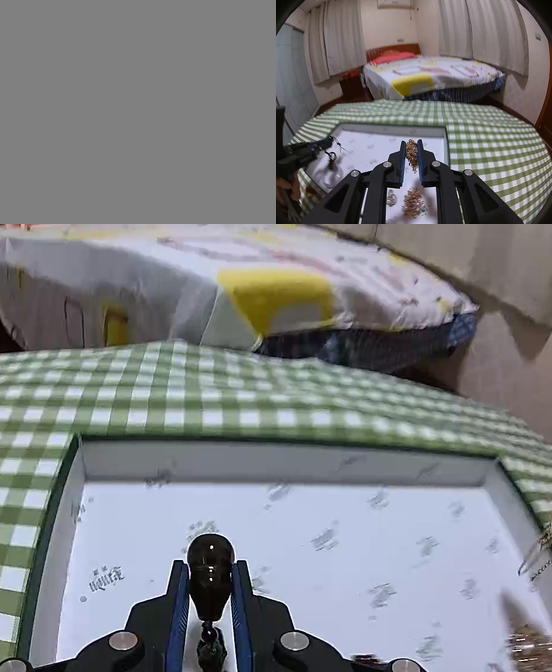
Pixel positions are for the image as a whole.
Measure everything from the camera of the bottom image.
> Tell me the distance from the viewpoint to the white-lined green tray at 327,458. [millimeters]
About 236 millimeters
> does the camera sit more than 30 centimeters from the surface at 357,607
No
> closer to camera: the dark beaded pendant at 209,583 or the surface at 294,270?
The dark beaded pendant at 209,583
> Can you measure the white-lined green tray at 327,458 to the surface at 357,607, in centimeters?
About 9.8 centimeters
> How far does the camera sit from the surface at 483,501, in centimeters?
About 27.9 centimeters
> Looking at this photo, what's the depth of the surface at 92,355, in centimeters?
About 33.6 centimeters
